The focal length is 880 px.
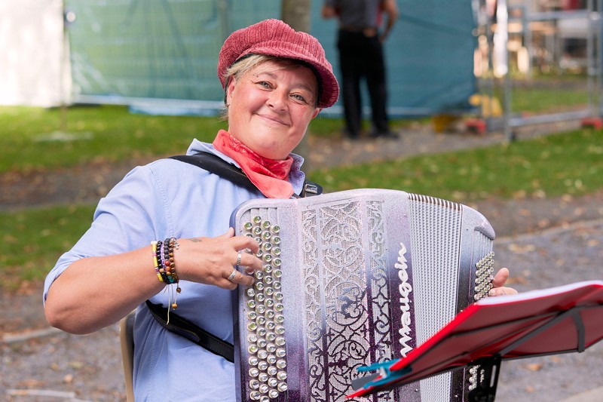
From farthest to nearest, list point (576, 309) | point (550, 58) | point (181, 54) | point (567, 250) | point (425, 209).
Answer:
point (550, 58) > point (181, 54) > point (567, 250) > point (425, 209) > point (576, 309)

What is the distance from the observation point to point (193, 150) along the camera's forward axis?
2.39 metres

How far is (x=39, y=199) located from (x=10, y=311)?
10.2 feet

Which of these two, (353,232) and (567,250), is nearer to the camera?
(353,232)

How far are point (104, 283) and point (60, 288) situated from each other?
0.36ft

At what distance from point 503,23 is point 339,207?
34.7ft

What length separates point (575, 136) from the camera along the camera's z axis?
1119 centimetres

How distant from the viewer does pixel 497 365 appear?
2.03 metres

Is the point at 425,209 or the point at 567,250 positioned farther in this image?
the point at 567,250

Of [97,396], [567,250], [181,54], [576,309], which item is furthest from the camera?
[181,54]

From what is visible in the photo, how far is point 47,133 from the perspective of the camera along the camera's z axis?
12445mm

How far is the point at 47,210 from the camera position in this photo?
24.9 ft

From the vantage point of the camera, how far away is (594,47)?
47.3ft

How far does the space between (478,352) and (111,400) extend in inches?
107

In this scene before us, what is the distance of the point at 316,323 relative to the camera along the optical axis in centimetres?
212

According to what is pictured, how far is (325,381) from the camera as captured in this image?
2.12 metres

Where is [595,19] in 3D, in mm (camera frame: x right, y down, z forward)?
(3949, -2433, 11859)

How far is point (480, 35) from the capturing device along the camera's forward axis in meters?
12.5

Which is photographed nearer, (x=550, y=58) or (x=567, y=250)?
(x=567, y=250)

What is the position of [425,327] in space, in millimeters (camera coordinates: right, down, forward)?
(309, 315, 2195)

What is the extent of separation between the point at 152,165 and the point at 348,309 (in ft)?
2.02

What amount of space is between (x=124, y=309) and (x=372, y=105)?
9.42m

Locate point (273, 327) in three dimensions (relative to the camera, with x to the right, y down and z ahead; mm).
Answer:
(-65, 297, 2070)
